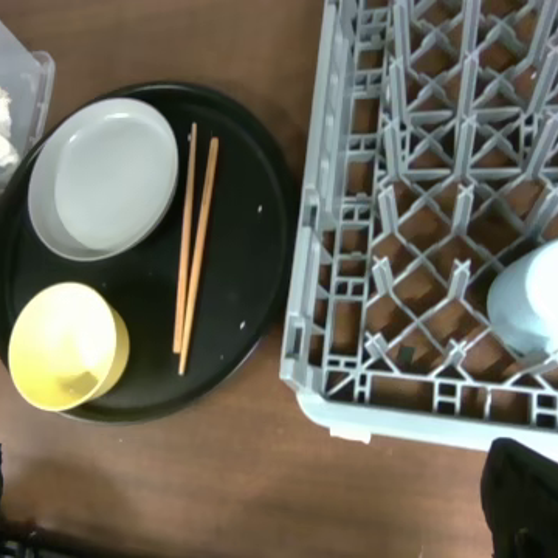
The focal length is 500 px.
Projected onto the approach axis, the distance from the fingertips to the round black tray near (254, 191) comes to 41.5 centimetres.
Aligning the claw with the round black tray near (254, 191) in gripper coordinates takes 1.3 centimetres to the right and 5.7 centimetres down.
